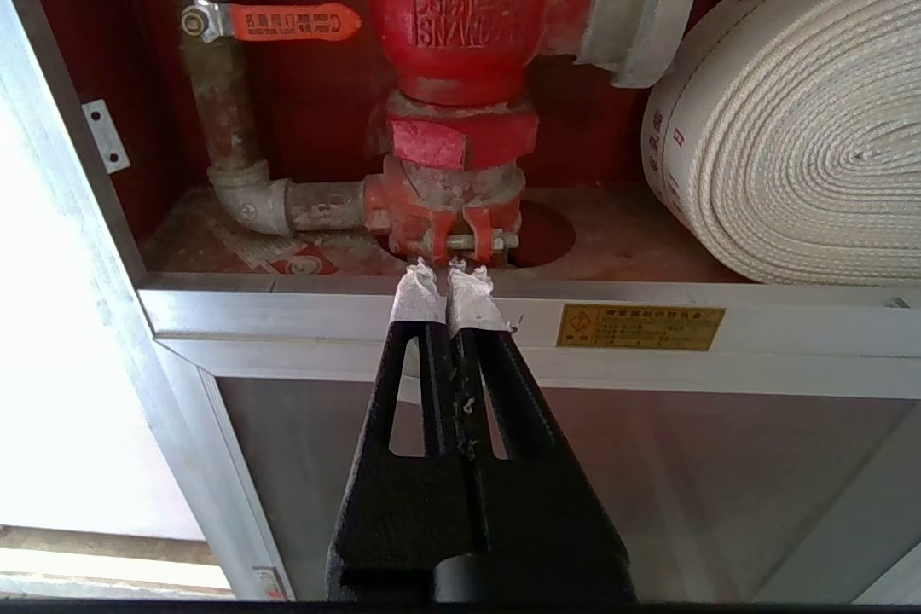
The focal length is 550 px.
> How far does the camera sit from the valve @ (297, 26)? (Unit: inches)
Around 11.2 in.
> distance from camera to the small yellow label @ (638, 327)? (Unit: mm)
Around 332 mm.
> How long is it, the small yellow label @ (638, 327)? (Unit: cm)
Around 9.4 cm.
